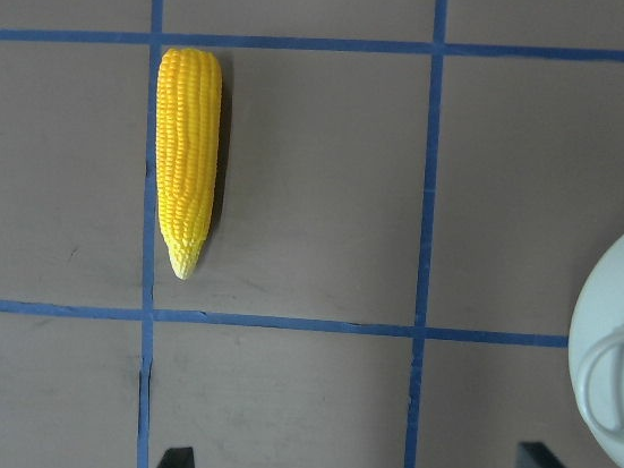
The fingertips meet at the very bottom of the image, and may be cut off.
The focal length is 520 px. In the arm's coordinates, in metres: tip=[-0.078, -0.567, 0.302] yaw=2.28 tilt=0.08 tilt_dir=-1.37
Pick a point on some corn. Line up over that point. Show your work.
Corn: pixel (189, 74)
Where the gripper would land: (348, 312)
Offset right in the image ≈ -0.122 m
Offset up in the image ≈ 0.192 m
Image right, in the arm's axes = (cos(yaw), sin(yaw)) = (cos(2.28), sin(2.28)) = (-0.651, 0.759)
Image up, in the arm's axes = (-sin(yaw), cos(yaw)) = (-0.759, -0.651)
Move = offset right × image right + offset up × image up = -0.122 × (-0.651, 0.759) + 0.192 × (-0.759, -0.651) = (-0.066, -0.218) m
New position = tip + move = (-0.078, -0.567) + (-0.066, -0.218) = (-0.144, -0.785) m
Length of the move = √((-0.066)² + (-0.218)²) = 0.228 m
Lined up before the move (within 0.02 m)? 0.228 ≥ 0.02, so no
